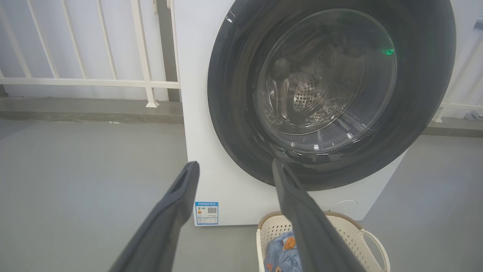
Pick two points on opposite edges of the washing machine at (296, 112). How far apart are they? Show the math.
Physical span: about 52.4 cm
Endpoints: (183, 112), (434, 112)
Span in pixels = 434 - 183 = 251 px
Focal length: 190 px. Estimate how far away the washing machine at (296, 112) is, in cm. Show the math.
Distance = focal length * physical span / span in pixels = 190 * 52.4 / 251 = 39.7 cm
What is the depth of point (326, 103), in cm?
45.5
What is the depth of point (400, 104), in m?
0.385
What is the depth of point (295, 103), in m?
0.449
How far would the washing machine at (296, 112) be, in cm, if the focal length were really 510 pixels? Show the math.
Distance = focal length * physical span / span in pixels = 510 * 52.4 / 251 = 106.5 cm
